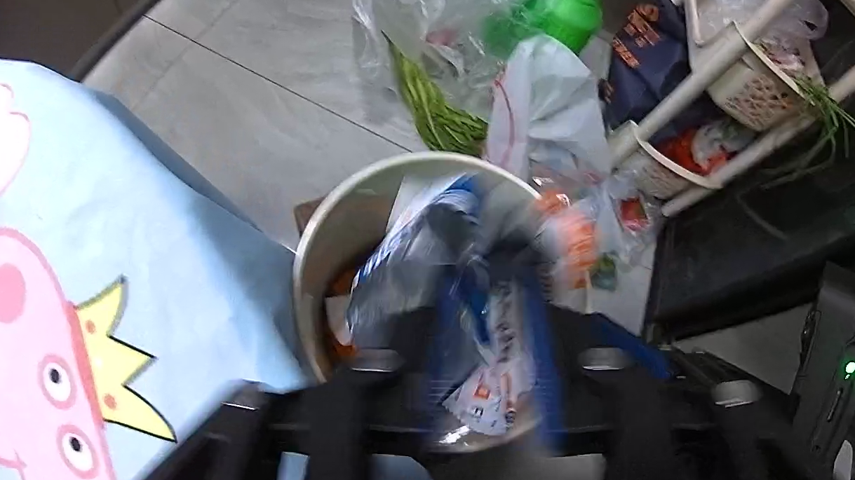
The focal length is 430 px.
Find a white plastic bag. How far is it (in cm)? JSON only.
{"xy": [545, 118], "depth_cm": 76.0}
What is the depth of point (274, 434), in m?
0.065
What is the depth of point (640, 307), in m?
0.844
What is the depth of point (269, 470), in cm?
5.9
